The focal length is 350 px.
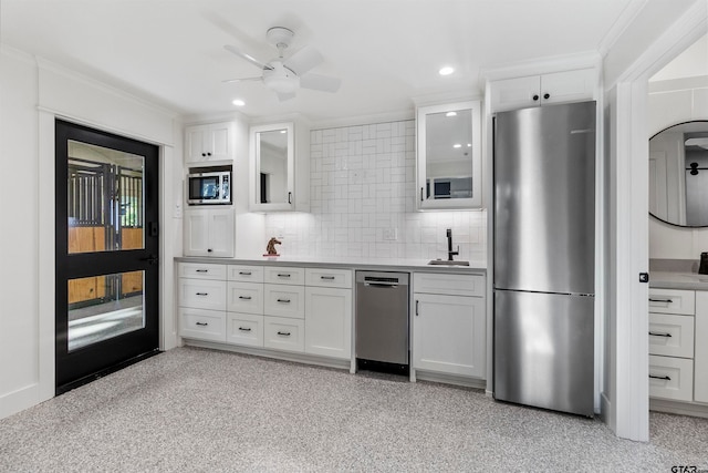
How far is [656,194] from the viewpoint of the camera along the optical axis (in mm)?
2885

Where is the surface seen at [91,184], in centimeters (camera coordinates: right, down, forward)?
(-228, -45, 306)

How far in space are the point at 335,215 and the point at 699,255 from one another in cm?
320

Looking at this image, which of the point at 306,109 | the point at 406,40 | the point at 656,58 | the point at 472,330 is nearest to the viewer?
the point at 656,58

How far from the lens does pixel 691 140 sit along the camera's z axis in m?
2.79

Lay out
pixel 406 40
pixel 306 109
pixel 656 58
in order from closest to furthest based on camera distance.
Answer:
pixel 656 58
pixel 406 40
pixel 306 109

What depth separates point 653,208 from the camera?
2.88 meters

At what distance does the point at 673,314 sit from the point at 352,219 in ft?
9.04

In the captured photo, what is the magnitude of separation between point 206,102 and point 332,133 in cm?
133

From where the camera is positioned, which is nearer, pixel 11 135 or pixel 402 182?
pixel 11 135

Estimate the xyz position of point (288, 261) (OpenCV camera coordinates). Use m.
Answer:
(-0.63, 0.24, 3.39)

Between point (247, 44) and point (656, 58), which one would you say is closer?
point (656, 58)

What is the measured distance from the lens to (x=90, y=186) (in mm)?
3055

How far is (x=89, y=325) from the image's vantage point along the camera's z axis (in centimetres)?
307

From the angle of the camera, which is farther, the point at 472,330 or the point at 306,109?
the point at 306,109

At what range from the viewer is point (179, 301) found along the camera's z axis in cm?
388

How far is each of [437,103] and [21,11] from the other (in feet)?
9.58

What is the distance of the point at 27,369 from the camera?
254 centimetres

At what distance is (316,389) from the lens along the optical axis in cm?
284

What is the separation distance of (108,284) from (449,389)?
3.16 m

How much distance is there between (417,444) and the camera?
209cm

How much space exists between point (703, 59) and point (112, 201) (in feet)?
16.6

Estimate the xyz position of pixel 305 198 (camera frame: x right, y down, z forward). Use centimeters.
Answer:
(-54, -42, 397)
